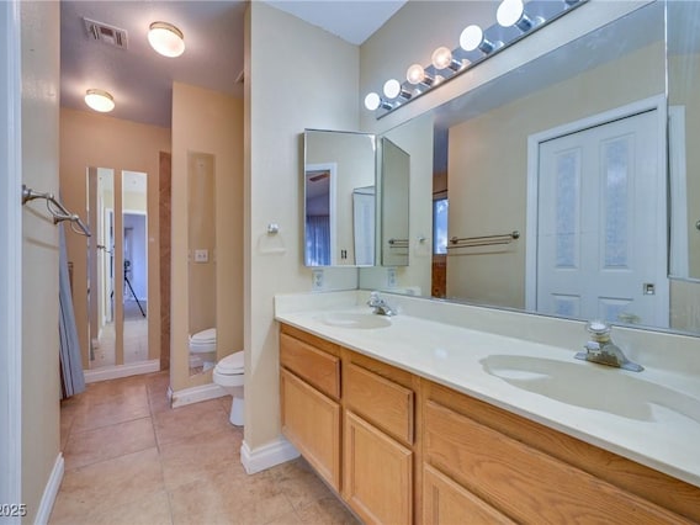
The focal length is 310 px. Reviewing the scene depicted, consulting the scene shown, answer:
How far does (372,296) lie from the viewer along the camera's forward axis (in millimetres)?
1775

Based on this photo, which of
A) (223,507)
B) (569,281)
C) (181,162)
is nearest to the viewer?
(569,281)

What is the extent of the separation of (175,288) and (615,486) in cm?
272

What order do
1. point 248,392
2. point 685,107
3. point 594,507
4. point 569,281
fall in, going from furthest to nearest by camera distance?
point 248,392 → point 569,281 → point 685,107 → point 594,507

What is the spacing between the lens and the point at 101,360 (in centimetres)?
299

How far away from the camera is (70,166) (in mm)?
2854

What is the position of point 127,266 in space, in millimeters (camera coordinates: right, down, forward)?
(-2238, 44, 3116)

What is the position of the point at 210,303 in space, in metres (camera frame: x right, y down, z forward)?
(-1.25, 0.37, 2.76)

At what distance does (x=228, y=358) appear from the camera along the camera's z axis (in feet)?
7.54

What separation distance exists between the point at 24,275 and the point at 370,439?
135 centimetres

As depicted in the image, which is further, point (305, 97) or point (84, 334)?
point (84, 334)

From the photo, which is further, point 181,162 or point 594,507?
point 181,162

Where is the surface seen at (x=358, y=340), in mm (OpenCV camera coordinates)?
(32, 301, 1184)

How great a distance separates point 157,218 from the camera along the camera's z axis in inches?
124

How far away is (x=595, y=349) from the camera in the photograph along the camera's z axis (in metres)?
0.89

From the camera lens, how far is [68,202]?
283cm

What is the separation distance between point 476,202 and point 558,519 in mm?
1132

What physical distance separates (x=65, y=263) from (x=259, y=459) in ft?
7.34

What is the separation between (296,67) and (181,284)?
6.02ft

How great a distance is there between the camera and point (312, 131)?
1830mm

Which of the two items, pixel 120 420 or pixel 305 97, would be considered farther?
pixel 120 420

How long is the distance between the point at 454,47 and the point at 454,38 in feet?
0.13

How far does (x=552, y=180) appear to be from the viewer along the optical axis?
1.14 meters
